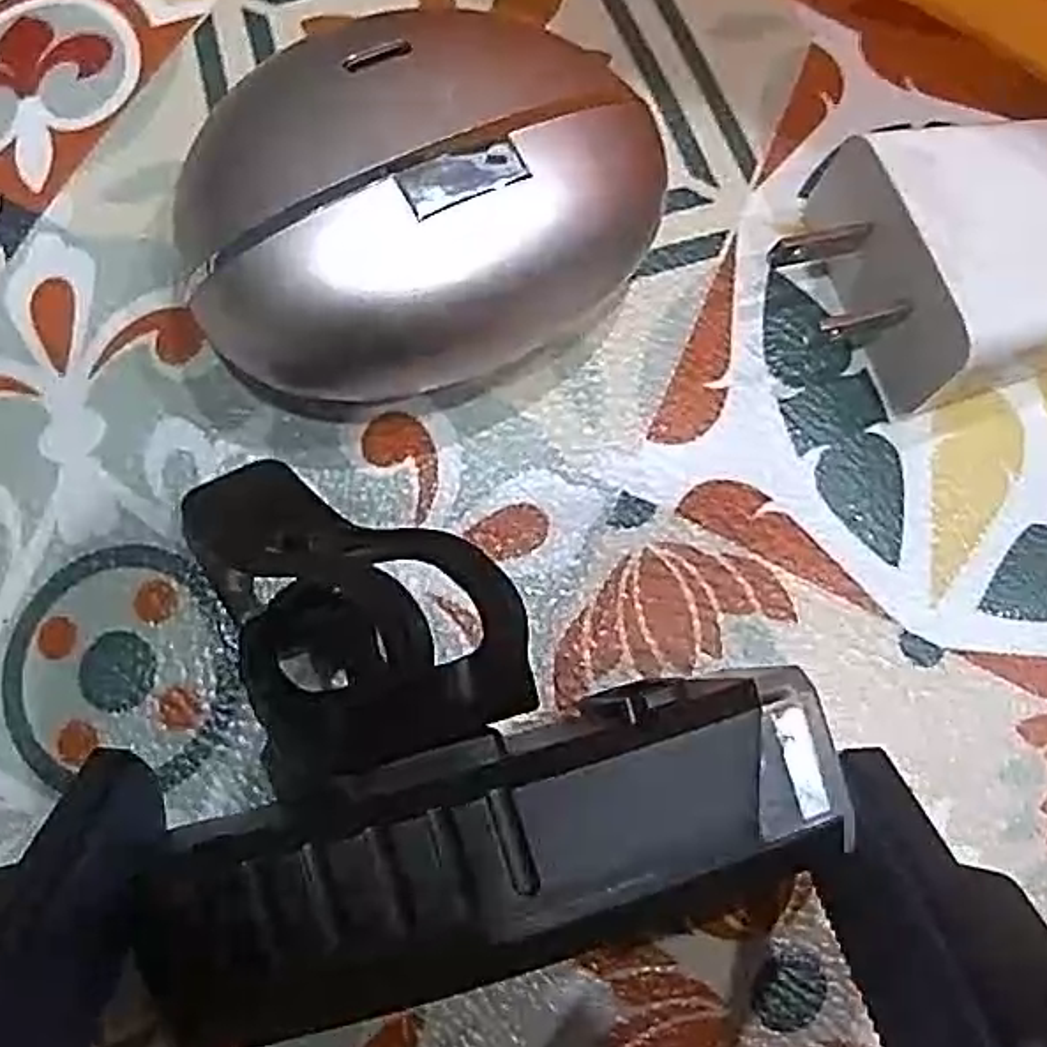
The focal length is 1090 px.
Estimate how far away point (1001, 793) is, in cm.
13.1
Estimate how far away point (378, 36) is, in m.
0.128
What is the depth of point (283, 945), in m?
0.092
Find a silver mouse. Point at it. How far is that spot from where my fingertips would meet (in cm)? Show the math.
Where the fingertips would meet: pixel (483, 769), depth ≈ 13.1 cm
Silver mouse: pixel (414, 196), depth ≈ 11.8 cm
Forward = object depth - fingertip depth = 11.8 - 13.1 = -1.3 cm
Right of the fingertips ≈ -0.8 cm
Down from the fingertips ≈ -6.7 cm
Straight-line distance = √(forward² + right² + down²) = √((-1.3)² + (-0.8)² + (-6.7)²) = 6.9 cm
